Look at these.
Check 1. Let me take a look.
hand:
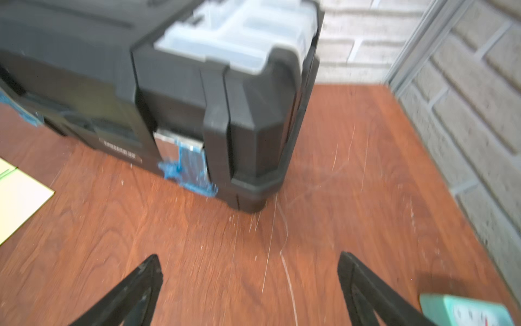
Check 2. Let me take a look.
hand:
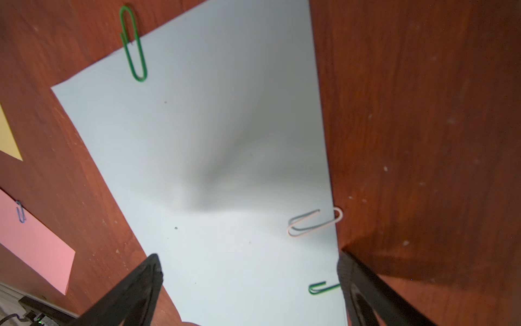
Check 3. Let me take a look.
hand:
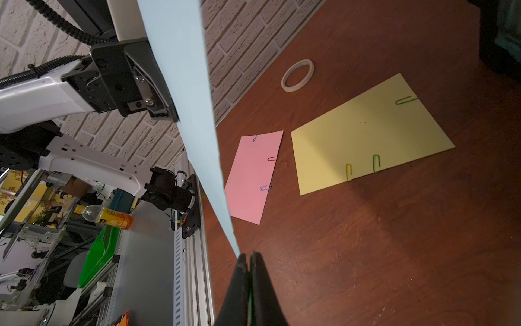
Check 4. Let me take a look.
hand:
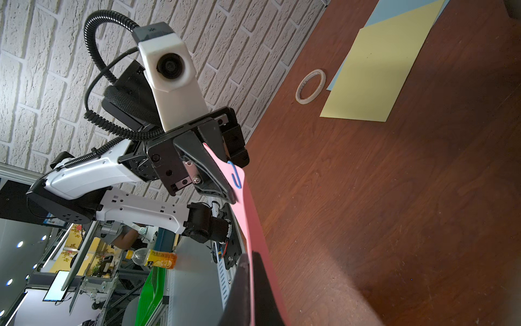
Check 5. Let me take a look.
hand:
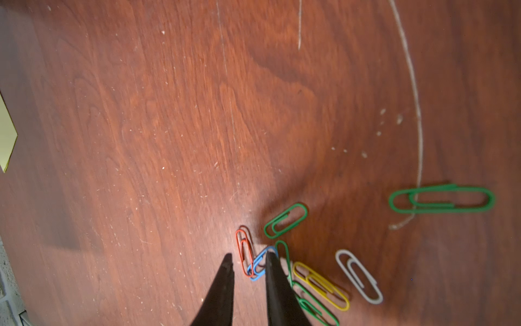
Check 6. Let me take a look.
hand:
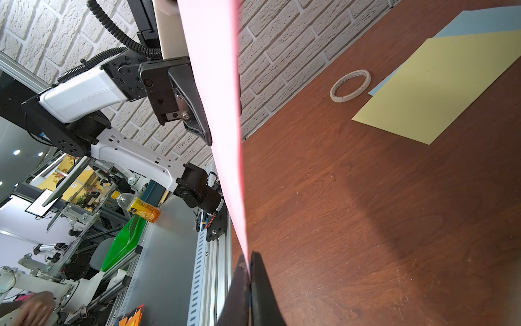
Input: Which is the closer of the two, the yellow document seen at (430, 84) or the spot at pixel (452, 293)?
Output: the spot at pixel (452, 293)
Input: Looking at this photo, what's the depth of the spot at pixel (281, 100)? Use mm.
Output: around 704 mm
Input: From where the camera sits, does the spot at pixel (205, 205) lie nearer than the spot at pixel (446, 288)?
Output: nope
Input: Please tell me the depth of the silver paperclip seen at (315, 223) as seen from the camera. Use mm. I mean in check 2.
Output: around 92 mm
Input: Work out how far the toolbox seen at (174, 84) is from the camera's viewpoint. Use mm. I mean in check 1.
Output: around 130 mm
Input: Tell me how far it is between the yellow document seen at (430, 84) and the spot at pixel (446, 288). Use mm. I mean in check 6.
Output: around 293 mm
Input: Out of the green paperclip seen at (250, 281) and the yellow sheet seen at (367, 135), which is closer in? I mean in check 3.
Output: the green paperclip
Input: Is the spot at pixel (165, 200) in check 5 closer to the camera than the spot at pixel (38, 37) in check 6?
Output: yep
